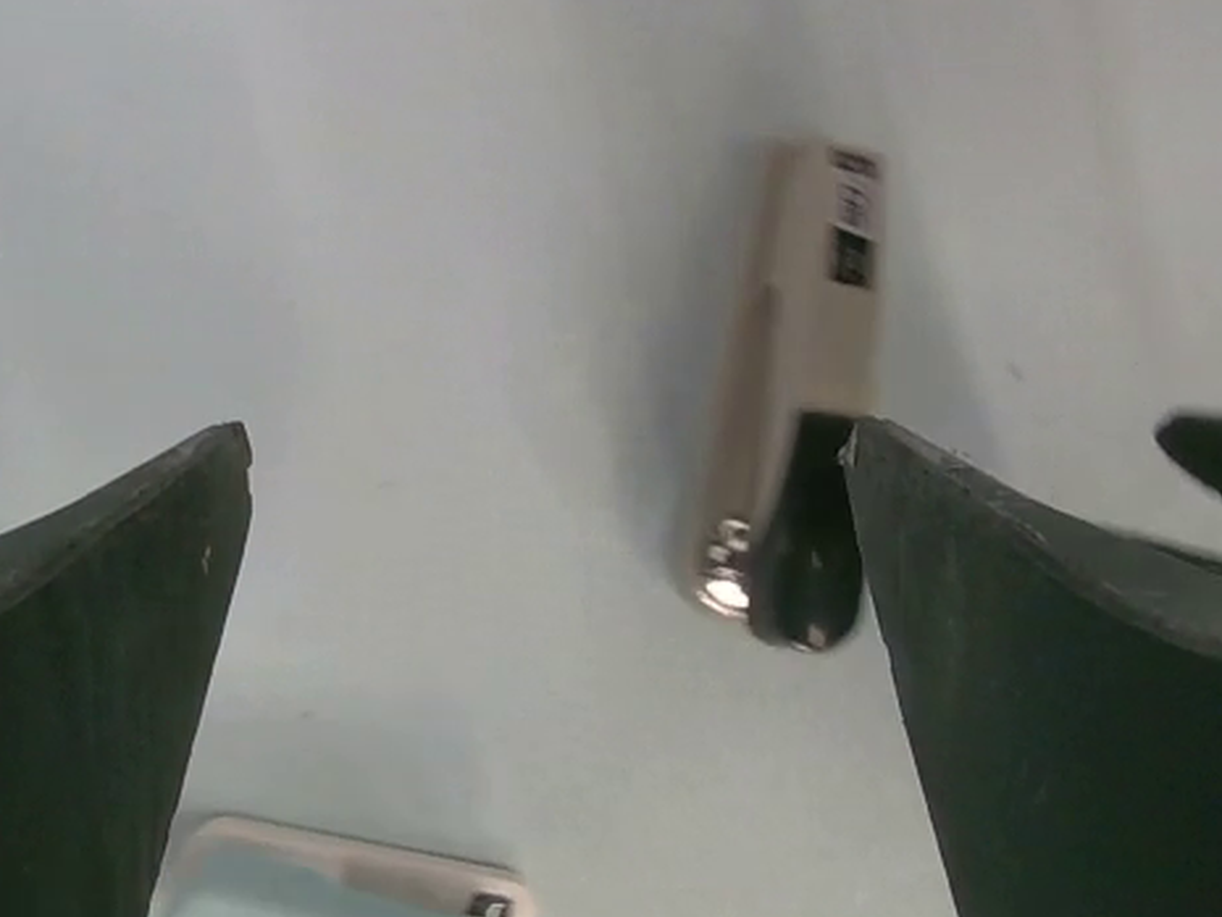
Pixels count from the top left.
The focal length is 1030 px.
Input: Longest side of the stapler located at column 773, row 550 — how long in m? Roughly is fine. Number only.
Output: 0.14
